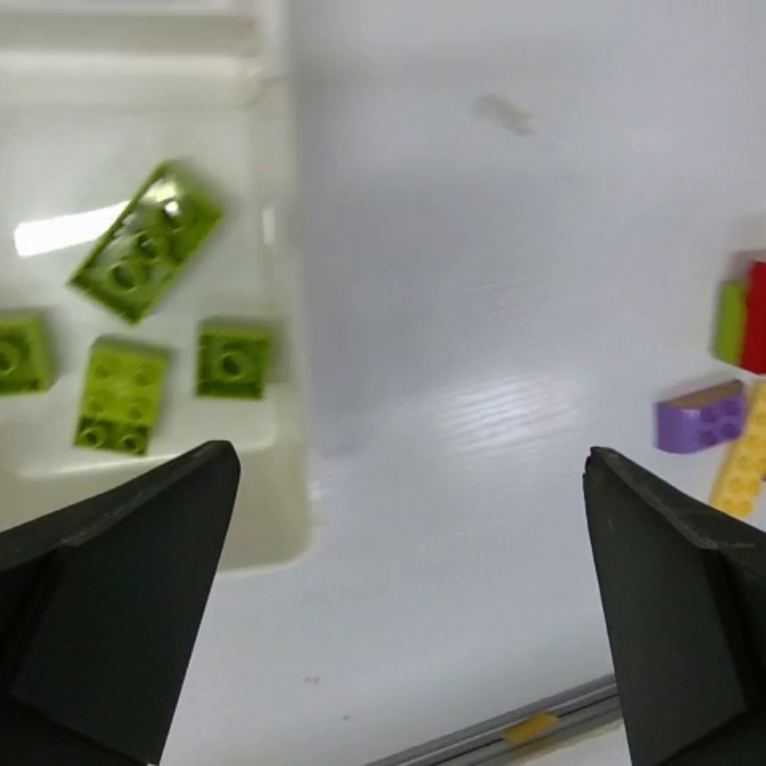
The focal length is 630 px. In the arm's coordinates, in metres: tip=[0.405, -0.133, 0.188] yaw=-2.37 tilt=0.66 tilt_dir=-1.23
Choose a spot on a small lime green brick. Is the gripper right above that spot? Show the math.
Small lime green brick: at (0, 351)
Going straight down, the gripper lands at: (307, 325)
Gap right in the picture: about -0.128 m
Gap up in the picture: about 0.000 m
Picture right, in the arm's axes = (cos(yaw), sin(yaw)) = (cos(-2.37), sin(-2.37)) = (-0.717, -0.697)
Picture up, in the arm's axes = (-sin(yaw), cos(yaw)) = (0.697, -0.717)
Move = gap right * picture right + gap up * picture up = -0.128 * (-0.717, -0.697) + 0.000 * (0.697, -0.717) = (0.092, 0.089) m
New position = tip + move = (0.405, -0.133) + (0.092, 0.089) = (0.497, -0.044) m
Distance to move = sqrt(0.092^2 + 0.089^2) = 0.128 m
Lined up (within 0.02 m)? 0.128 >= 0.02, so no
